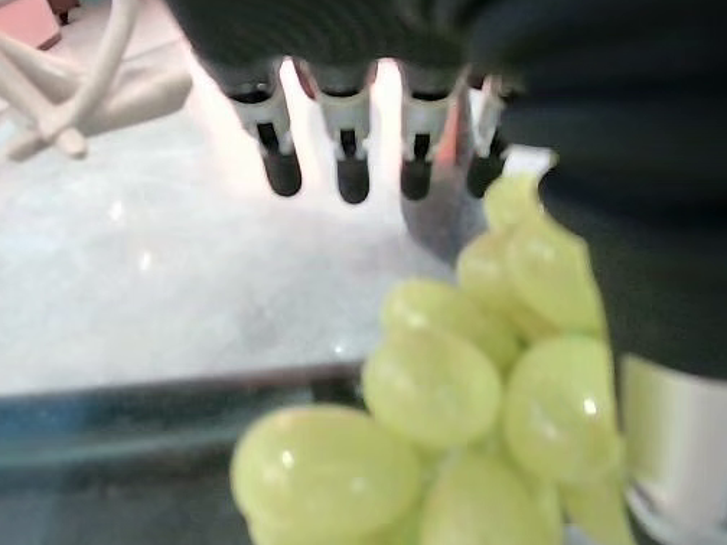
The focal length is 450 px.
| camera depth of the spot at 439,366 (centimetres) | 10.9 |
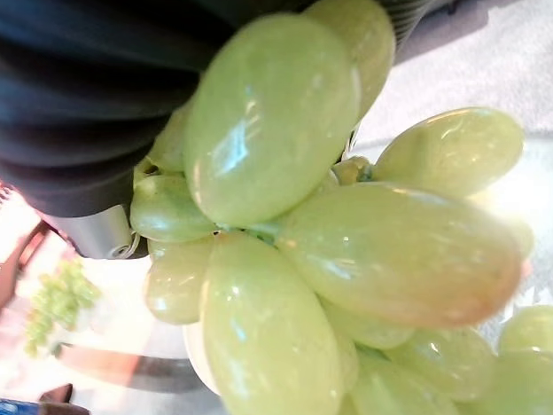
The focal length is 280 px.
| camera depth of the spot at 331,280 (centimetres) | 5.9 |
